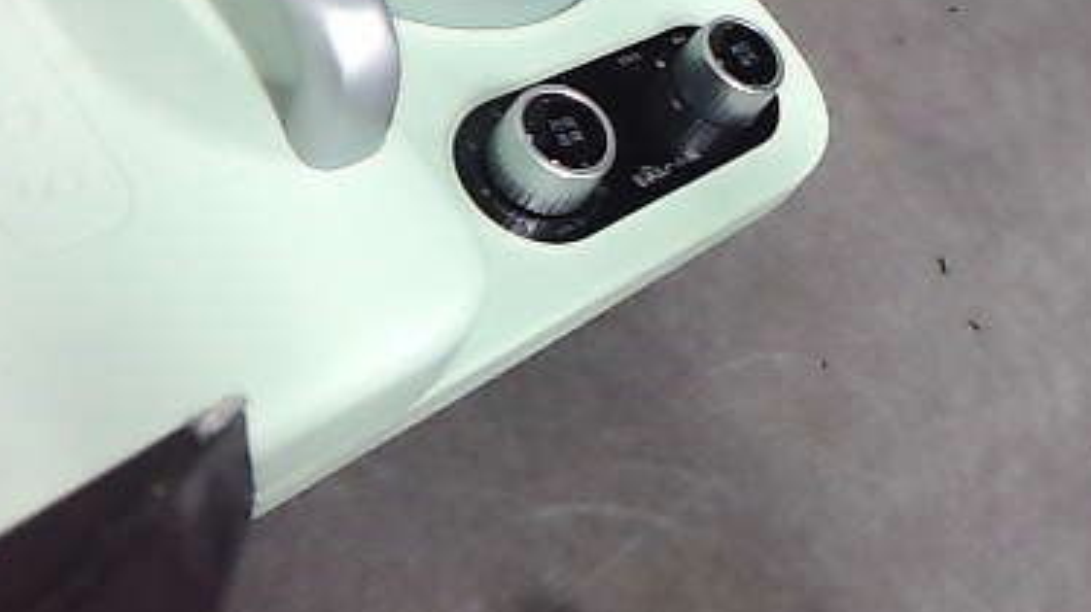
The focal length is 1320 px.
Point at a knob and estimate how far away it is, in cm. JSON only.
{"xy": [552, 141], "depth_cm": 37.1}
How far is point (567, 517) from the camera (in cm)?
39.0
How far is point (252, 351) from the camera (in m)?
0.28
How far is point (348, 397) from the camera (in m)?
0.28
